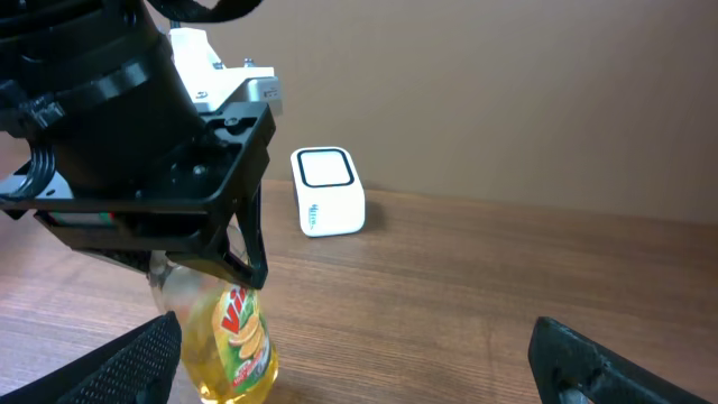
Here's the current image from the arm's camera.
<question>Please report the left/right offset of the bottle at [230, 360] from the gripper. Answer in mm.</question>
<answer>left by 72</answer>
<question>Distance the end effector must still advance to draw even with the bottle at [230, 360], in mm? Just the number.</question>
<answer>78</answer>
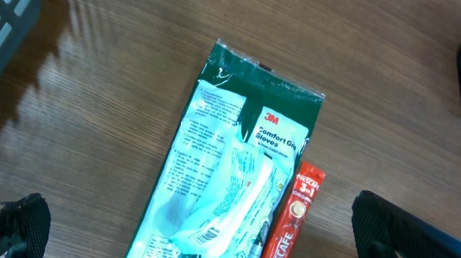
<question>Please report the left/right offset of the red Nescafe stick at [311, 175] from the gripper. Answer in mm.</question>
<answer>right by 114</answer>
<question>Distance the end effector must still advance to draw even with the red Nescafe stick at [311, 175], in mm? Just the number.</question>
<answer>172</answer>
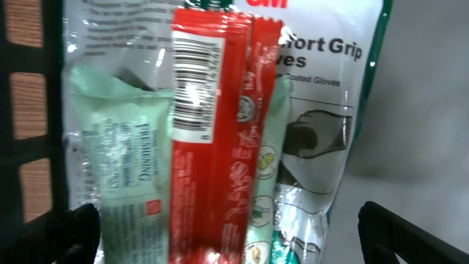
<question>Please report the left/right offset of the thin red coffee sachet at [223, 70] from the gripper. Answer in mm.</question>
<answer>left by 2</answer>
